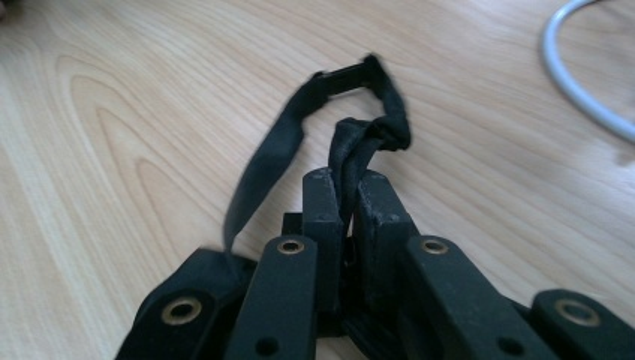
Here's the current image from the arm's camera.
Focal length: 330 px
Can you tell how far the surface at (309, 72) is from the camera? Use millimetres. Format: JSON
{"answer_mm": 171}

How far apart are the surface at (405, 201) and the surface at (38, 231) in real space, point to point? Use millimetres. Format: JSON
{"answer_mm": 148}

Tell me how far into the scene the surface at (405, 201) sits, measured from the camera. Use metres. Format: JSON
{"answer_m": 0.124}

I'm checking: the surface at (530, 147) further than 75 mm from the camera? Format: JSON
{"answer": true}

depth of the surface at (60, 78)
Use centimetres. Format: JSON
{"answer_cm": 18.9}

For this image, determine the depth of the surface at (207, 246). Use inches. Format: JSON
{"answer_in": 4.4}

